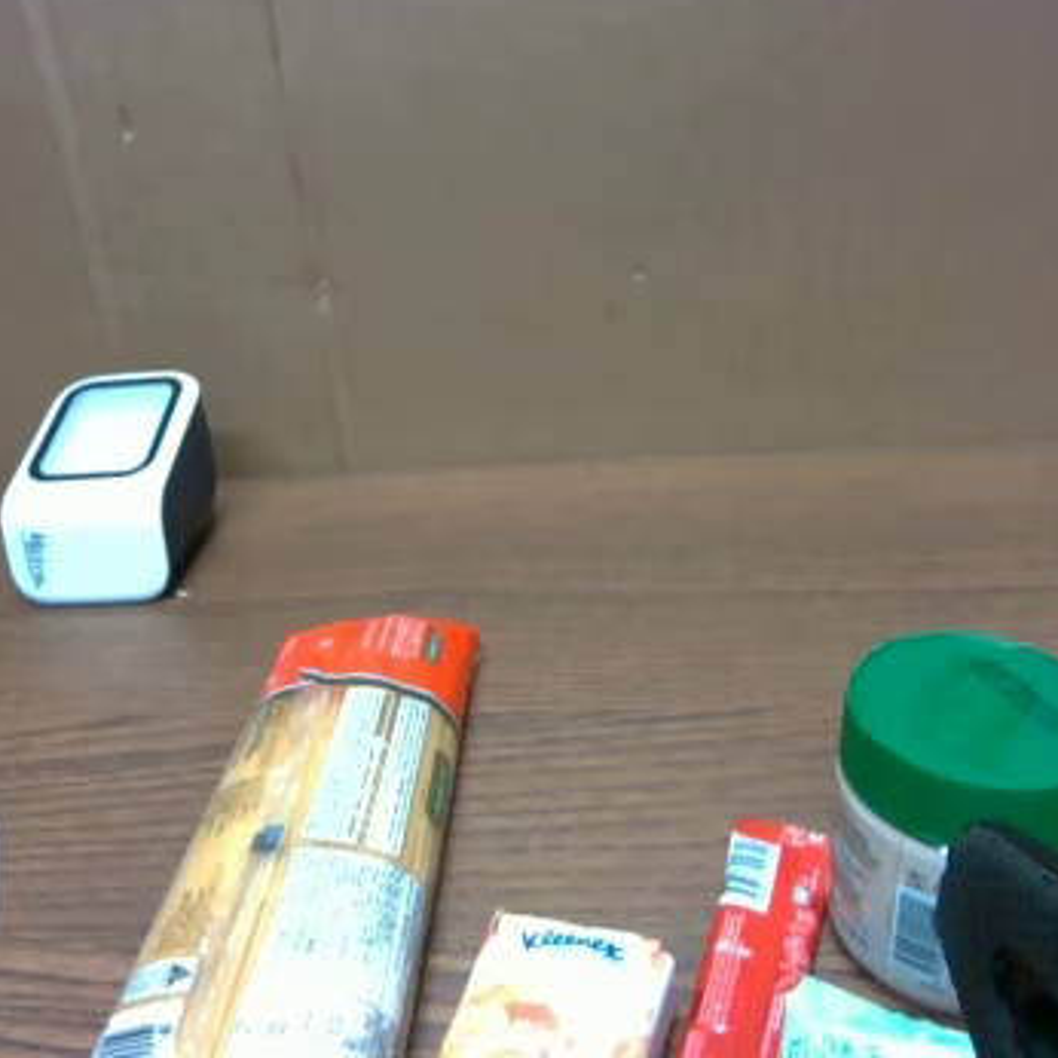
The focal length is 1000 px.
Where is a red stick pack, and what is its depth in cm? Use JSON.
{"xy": [762, 952], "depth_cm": 28.3}
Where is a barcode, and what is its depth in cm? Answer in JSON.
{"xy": [912, 952], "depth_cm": 26.1}
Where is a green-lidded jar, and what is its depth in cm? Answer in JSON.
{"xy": [980, 723], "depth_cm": 25.2}
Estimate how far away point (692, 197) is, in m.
0.560
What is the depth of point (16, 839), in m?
0.369
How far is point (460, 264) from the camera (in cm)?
59.2
